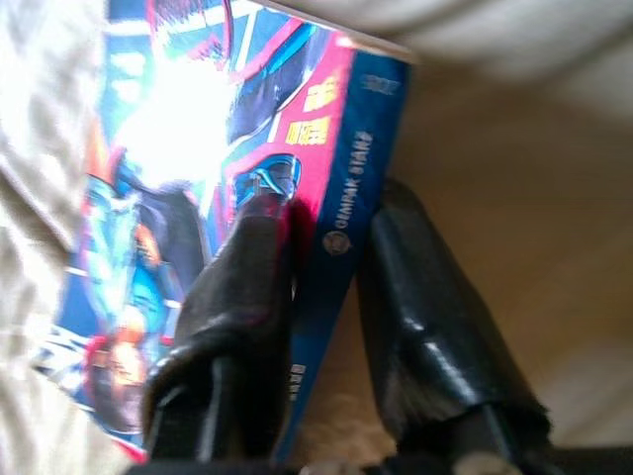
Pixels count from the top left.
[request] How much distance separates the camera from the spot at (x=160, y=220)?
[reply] 14.7 centimeters
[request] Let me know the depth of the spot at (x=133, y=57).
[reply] 15.3 centimeters
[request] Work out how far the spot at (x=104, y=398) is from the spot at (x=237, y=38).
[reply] 17.3 centimeters
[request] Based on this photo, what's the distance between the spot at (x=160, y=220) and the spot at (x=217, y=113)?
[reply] 4.8 centimeters
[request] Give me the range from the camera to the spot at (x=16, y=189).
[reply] 21.6 centimeters
